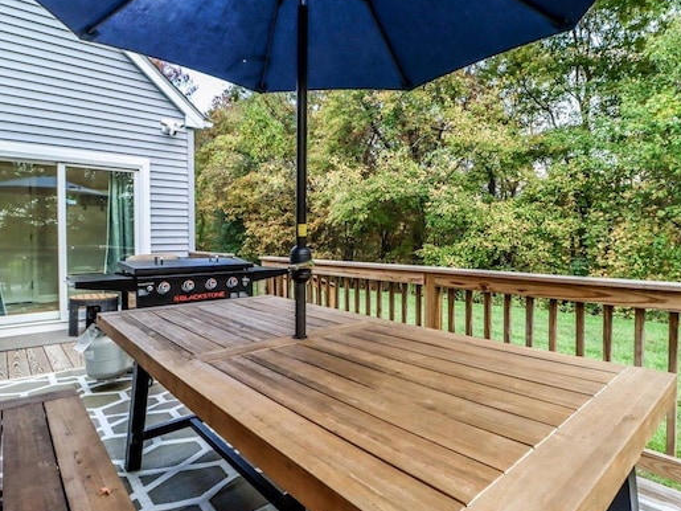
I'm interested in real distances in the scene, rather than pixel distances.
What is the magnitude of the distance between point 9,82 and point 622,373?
6155 mm

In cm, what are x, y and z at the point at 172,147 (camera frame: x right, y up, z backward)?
(-234, 151, -602)

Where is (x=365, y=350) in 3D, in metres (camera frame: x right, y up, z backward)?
(0.08, -0.31, -1.38)

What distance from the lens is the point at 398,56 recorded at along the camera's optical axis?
81.2 inches

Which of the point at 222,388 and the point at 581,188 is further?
the point at 581,188

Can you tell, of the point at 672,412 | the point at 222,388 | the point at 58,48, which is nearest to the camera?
the point at 222,388

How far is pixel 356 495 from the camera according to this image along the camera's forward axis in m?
0.60

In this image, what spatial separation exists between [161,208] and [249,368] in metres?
5.34

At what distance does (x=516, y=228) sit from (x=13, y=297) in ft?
23.7

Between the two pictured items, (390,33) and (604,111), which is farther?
(604,111)

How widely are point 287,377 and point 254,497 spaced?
3.95ft

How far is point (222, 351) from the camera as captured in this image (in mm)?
1370

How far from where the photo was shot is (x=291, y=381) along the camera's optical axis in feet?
3.56

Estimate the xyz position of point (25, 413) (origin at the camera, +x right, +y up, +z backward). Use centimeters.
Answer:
(-123, -62, -172)

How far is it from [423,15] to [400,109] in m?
7.01

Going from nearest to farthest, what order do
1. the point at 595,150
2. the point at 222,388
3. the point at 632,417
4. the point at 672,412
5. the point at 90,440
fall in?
the point at 632,417 → the point at 222,388 → the point at 90,440 → the point at 672,412 → the point at 595,150

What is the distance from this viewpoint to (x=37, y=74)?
4.99 metres

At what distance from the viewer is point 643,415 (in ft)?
2.85

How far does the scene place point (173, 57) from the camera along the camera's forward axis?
203 centimetres

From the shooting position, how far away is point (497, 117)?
7.65m

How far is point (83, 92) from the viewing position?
5284mm

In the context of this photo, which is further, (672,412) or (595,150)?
(595,150)

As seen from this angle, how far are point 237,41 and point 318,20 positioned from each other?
401 millimetres
